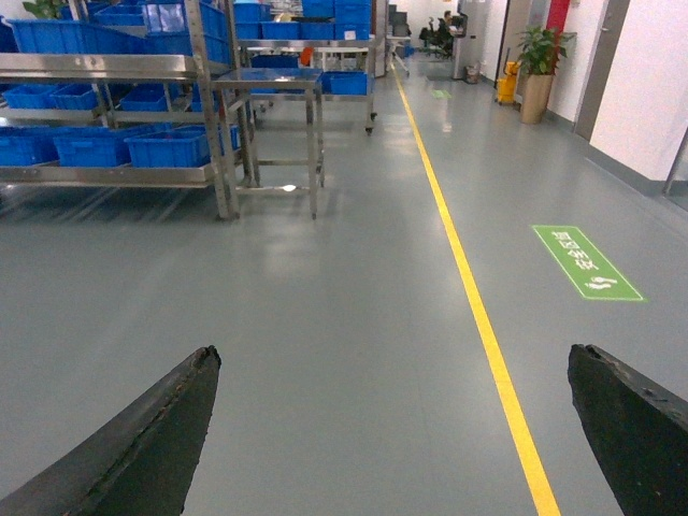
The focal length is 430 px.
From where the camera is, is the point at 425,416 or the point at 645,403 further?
the point at 425,416

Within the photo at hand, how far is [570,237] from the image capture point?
2387 millimetres

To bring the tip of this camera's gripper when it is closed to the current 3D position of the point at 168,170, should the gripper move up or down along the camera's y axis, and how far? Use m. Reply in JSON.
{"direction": "up", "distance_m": 0.530}

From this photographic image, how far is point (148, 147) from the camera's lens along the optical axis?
222.4 cm

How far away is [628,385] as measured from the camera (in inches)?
3.27

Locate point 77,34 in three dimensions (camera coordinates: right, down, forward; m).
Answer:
(-1.274, -1.085, 2.013)

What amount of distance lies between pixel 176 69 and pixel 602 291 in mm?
2210

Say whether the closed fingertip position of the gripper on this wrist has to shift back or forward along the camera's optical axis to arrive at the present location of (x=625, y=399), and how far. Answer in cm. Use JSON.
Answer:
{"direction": "back", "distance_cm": 2.0}

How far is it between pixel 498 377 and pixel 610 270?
3.408ft

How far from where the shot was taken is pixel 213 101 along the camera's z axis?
225.1cm

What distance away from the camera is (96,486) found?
0.06 m

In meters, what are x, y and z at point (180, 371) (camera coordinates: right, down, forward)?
(-0.035, 0.021, 0.088)

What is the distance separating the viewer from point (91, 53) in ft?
6.86

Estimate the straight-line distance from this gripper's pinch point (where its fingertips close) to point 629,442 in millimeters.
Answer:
49

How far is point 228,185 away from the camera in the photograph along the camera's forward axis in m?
2.49

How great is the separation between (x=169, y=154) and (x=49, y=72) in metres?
0.61

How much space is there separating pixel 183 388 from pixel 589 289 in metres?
2.14

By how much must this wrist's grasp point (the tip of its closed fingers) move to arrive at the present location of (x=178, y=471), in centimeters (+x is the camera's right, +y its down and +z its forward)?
(-4.2, 1.6, -1.9)

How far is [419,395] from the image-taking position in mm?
1389

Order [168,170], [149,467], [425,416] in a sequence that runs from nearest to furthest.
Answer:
1. [149,467]
2. [425,416]
3. [168,170]

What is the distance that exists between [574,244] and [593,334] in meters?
0.81

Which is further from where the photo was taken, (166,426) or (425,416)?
(425,416)

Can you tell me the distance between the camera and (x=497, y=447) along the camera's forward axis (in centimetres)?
122.0

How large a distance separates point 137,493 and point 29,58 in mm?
2609

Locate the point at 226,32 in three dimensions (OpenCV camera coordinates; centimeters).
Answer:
(-75.4, -141.9, 260.5)

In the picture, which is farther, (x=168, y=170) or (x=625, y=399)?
(x=168, y=170)

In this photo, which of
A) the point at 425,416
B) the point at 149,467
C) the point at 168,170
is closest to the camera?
the point at 149,467
